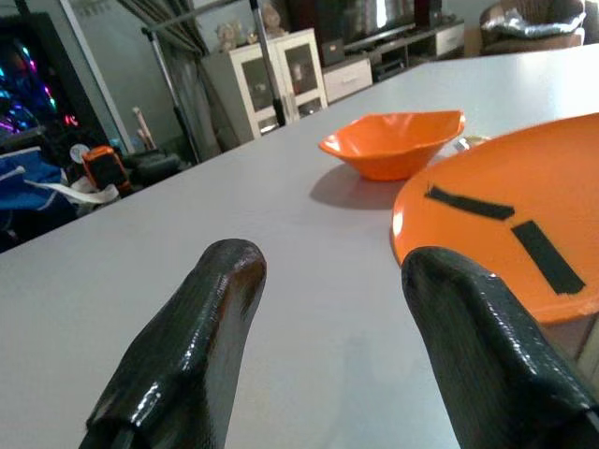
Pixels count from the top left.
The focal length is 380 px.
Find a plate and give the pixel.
505,225
